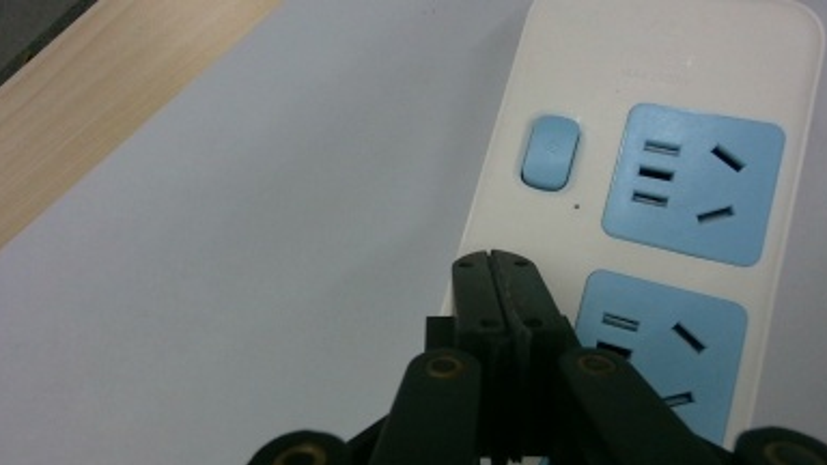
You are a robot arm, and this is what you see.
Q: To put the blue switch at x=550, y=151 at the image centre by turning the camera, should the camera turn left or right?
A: right
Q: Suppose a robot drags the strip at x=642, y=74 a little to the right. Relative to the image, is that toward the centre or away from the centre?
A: away from the centre
